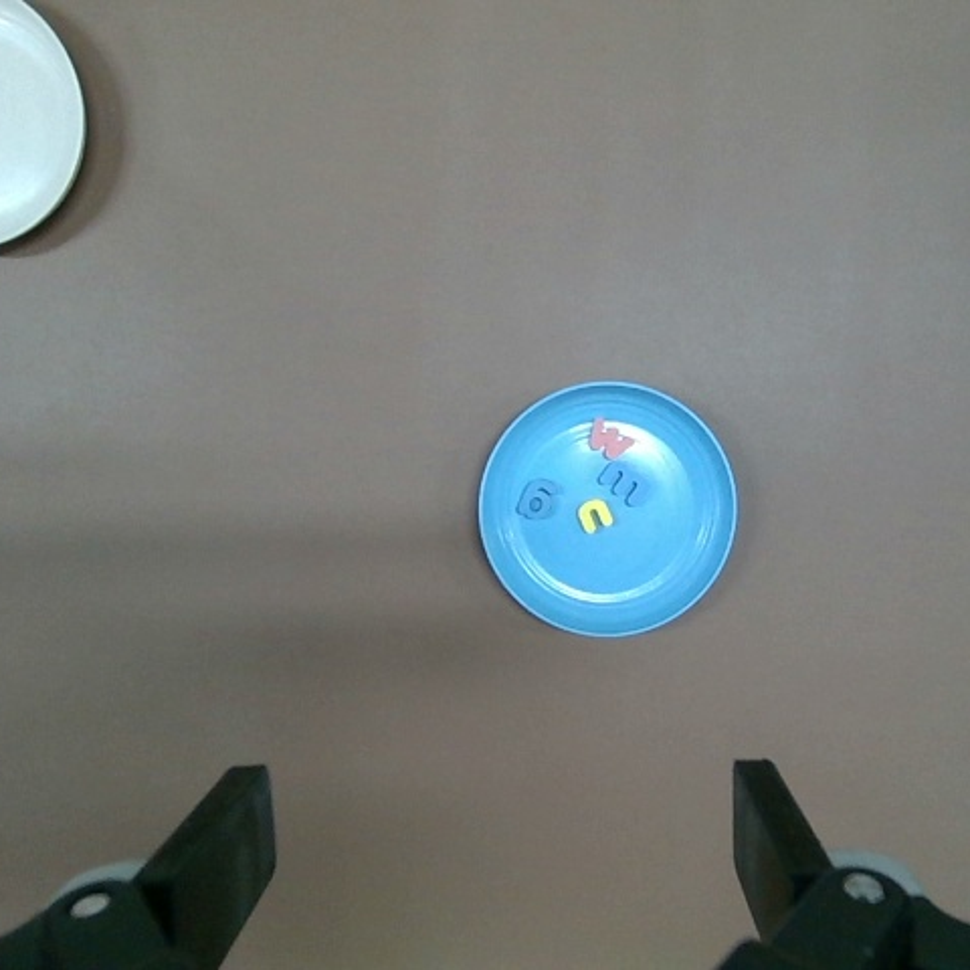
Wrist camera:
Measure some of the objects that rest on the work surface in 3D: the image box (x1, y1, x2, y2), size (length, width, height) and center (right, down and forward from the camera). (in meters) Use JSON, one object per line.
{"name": "blue plate", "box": [479, 382, 738, 637], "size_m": [0.192, 0.191, 0.019], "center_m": [0.095, 0.020, 0.607]}

